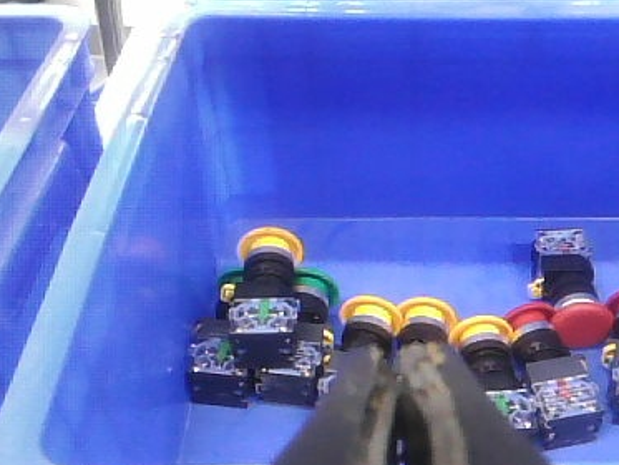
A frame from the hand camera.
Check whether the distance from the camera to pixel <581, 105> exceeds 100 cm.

Nope

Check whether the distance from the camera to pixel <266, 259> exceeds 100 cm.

Nope

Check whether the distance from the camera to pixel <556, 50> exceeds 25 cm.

Yep

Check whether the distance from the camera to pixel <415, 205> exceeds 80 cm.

Nope

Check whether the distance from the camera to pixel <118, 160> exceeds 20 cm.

Yep

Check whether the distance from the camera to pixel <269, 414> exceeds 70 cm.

Nope

